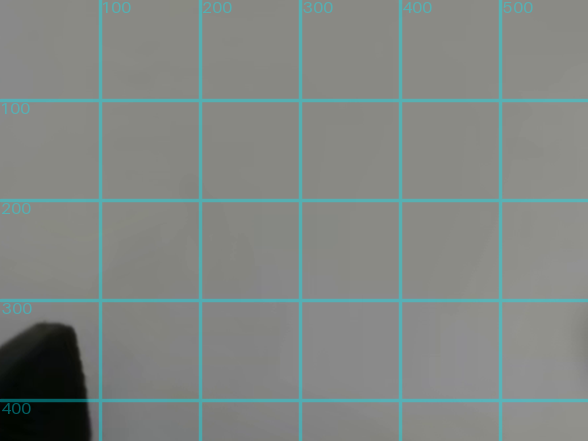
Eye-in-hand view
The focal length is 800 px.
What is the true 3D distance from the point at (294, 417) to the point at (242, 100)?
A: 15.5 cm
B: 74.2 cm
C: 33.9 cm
A
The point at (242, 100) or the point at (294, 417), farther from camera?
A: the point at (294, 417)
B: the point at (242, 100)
B
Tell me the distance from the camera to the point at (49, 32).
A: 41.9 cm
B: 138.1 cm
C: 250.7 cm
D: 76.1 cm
A
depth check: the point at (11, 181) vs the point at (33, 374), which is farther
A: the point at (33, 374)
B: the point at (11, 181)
B
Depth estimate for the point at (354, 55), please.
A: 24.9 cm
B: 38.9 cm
B
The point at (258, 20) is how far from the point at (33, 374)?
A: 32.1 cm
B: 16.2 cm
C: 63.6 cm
A
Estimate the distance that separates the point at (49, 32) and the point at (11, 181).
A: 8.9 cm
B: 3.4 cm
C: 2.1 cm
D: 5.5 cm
A
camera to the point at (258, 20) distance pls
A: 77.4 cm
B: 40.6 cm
B
